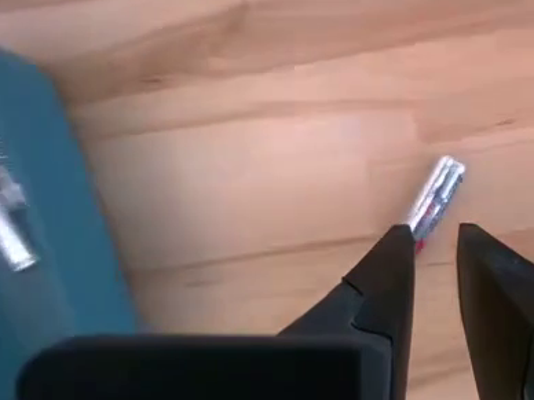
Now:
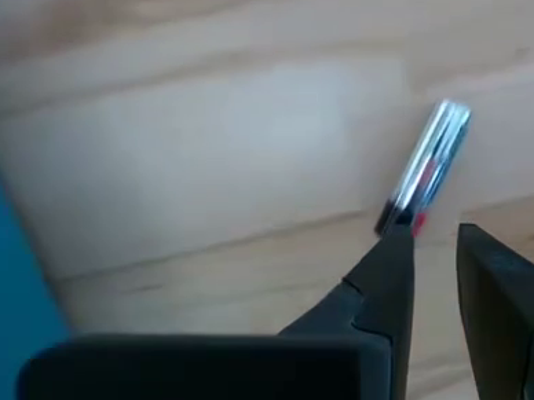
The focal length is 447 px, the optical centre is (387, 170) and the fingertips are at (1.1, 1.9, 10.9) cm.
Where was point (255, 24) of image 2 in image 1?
[299, 81]
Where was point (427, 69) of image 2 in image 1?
[432, 126]
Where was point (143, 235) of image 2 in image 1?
[201, 242]
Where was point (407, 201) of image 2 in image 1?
[411, 230]
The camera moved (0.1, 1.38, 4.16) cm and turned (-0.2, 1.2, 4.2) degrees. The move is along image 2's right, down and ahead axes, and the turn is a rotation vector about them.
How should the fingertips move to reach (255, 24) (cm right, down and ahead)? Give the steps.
In image 1: (299, 81)
Lens distortion: small
Corrected for the turn = (299, 81) rotated by (0.2, -1.2, -4.2) degrees = (283, 86)
Parallax in y = 86 - 24 = 62 px
Pixels from centre = 86 - 170 = -84 px
Depth = (focal length * move down - pixels from centre * move ahead) / parallax = (447 * 1.38 - (-84) * 4.16) / 62 = (616.86 - (-349.44)) / 62 = 966.3 / 62 = 15.6 cm
Right of the camera = (x - centre x) * depth / focal length = (255 - 387) * 15.6 / 447 = -4.6 cm
Down from the camera = (y - centre y) * depth / focal length = (24 - 170) * 15.6 / 447 = -5.1 cm
From the fingertips = (right, down, depth) - fingertips = (-4.6, -5.1, 15.6) - (1.1, 1.9, 10.9) = (-5.7, -7.0, 4.7) cm
Would the fingertips close on that exact spot? no
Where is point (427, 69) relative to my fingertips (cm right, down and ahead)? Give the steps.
In image 1: (432, 126)
Lens distortion: small
Corrected for the turn = (432, 126) rotated by (0.2, -1.2, -4.2) degrees = (419, 122)
Parallax in y = 122 - 69 = 53 px
Pixels from centre = 122 - 170 = -48 px
Depth = (focal length * move down - pixels from centre * move ahead) / parallax = (447 * 1.38 - (-48) * 4.16) / 53 = (616.86 - (-199.68)) / 53 = 816.54 / 53 = 15.4 cm
Right of the camera = (x - centre x) * depth / focal length = (427 - 387) * 15.4 / 447 = 1.4 cm
Down from the camera = (y - centre y) * depth / focal length = (69 - 170) * 15.4 / 447 = -3.5 cm
From the fingertips = (right, down, depth) - fingertips = (1.4, -3.5, 15.4) - (1.1, 1.9, 10.9) = (0.3, -5.4, 4.5) cm
Would the fingertips close on that exact spot? no
